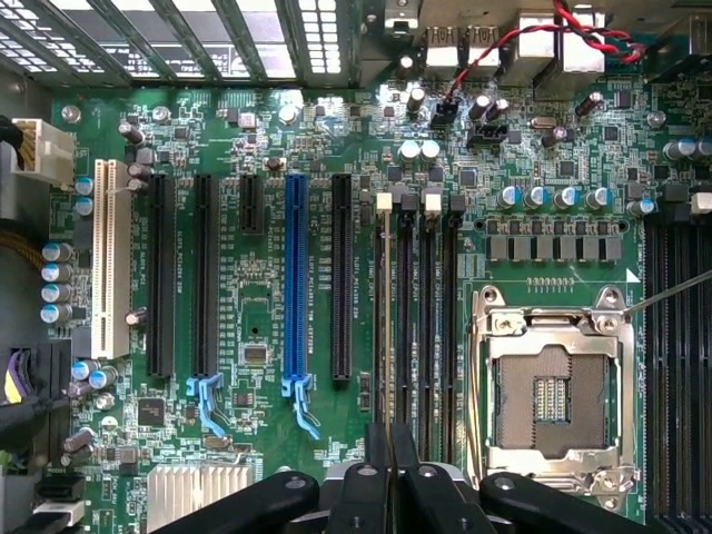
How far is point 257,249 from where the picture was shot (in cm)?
20.2

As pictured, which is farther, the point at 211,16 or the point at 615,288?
the point at 615,288

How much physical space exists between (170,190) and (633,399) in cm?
23.2

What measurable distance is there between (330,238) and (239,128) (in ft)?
0.22

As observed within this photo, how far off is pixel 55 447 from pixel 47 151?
0.421 feet

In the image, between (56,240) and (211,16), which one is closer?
(211,16)

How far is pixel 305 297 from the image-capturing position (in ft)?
0.65

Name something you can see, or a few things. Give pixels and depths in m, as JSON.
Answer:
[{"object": "ram", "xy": [385, 333], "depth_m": 0.192}, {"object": "socket", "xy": [552, 399], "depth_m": 0.198}]

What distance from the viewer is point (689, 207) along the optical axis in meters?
0.18

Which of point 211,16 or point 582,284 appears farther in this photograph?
point 582,284

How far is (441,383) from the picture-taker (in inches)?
7.82

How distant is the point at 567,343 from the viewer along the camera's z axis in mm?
197

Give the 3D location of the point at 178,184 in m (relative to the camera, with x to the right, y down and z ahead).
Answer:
(-0.082, -0.041, 0.202)

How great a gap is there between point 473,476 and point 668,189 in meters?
0.16

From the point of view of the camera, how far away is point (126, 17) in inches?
5.99

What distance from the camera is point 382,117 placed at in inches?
8.00

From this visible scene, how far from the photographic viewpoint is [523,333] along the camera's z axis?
0.20m

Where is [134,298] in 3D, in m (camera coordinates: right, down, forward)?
(-0.101, 0.012, 0.199)
